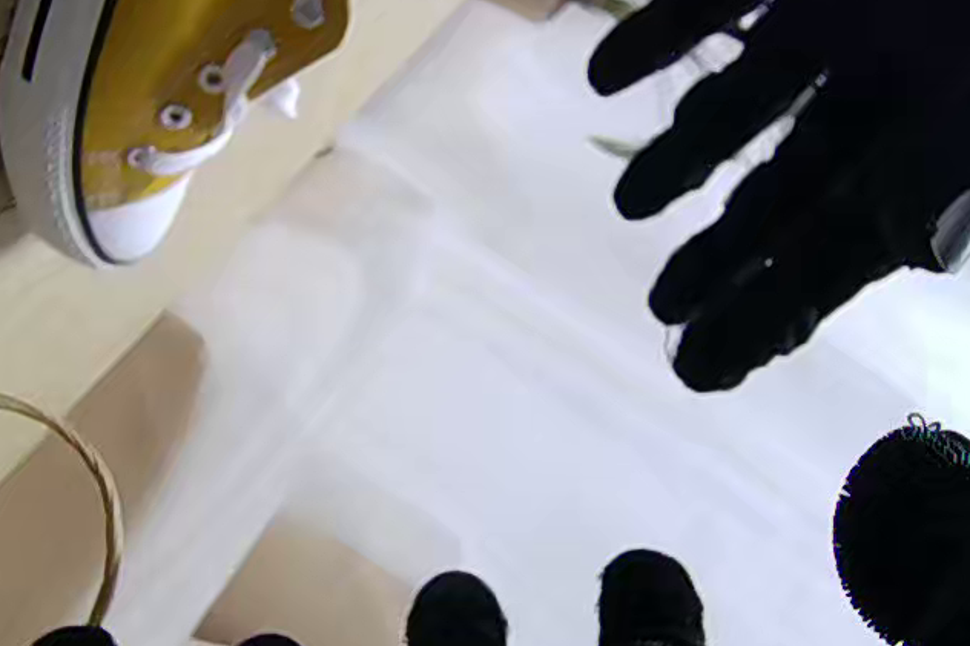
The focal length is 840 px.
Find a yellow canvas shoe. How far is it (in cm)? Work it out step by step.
Location: (180, 8)
Edges: (11, 35), (343, 35)
Span in the image = 343 - 11 = 332 px
True span ≈ 9.6 cm
Distance from the camera = focal length × true span / span in the image = 840 × 9.6 / 332 = 24.3 cm
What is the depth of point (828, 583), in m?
0.703
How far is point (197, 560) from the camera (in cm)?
53.0
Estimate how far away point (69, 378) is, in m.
0.501
